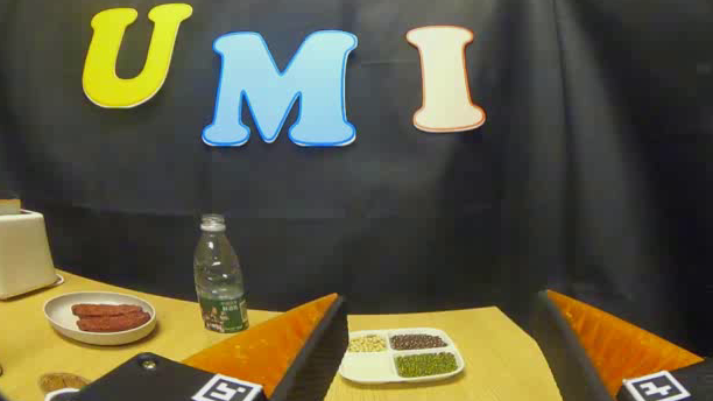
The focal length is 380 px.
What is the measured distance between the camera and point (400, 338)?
492mm

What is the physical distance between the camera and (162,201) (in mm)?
772

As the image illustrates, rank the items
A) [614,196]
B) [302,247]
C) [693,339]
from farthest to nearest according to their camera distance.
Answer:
[302,247] → [614,196] → [693,339]

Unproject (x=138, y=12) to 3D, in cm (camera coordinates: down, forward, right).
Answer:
(-50.9, 76.7, -61.5)

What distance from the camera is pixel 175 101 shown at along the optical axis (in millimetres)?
780

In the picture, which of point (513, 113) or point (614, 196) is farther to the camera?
point (513, 113)

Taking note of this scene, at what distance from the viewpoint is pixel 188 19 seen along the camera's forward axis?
31.05 inches

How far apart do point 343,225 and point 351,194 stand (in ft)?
0.260

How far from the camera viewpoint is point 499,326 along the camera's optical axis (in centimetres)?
52.2

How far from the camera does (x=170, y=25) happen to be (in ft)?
2.582

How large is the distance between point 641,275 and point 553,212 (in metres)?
0.254

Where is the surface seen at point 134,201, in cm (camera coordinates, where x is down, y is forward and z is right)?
(2.2, 76.0, -50.6)

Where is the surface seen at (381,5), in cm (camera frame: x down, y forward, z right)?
(-55.3, 84.0, 4.0)

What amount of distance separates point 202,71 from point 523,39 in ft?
2.605

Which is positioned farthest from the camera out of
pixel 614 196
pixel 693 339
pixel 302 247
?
pixel 302 247

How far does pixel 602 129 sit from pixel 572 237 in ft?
0.913

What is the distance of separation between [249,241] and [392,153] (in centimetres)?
38.2

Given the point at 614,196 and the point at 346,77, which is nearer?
the point at 614,196

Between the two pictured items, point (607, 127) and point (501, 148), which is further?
point (501, 148)

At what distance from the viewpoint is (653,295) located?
55.3 cm

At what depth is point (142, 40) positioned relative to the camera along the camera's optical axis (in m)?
0.771

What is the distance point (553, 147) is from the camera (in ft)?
2.479

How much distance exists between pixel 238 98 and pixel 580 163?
76.9 centimetres
